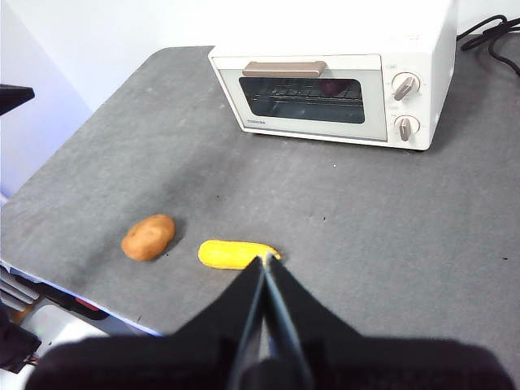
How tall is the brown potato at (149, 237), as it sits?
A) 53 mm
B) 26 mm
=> A) 53 mm
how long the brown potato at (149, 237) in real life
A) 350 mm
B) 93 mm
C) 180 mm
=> B) 93 mm
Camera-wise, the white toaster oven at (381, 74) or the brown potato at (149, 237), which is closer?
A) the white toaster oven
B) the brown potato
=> A) the white toaster oven
